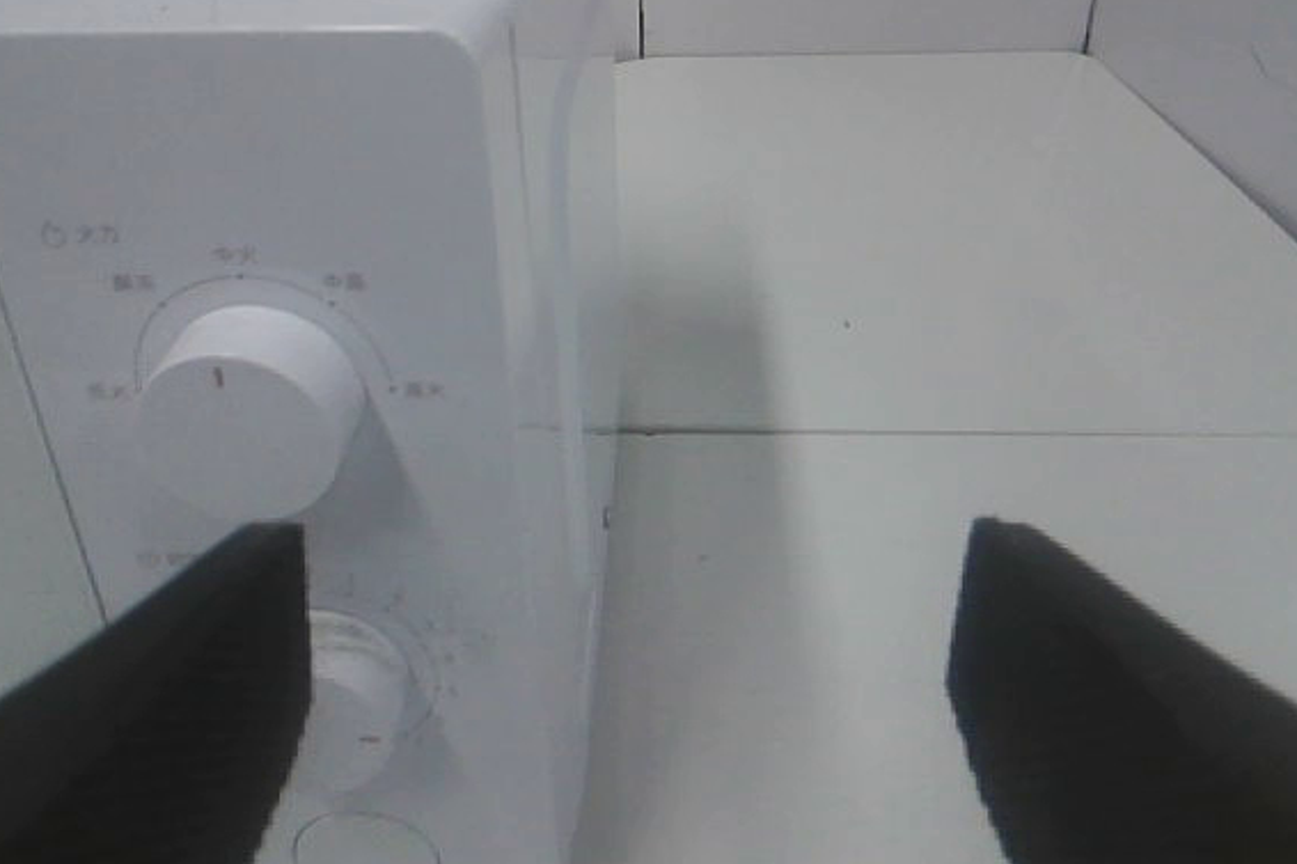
Question: Before I do anything, I need to know how wide the round button at (253, 397) is. In m, please.
Answer: 0.036 metres

Question: please estimate depth for the round button at (253, 397)
In m, please.
Answer: 0.200 metres

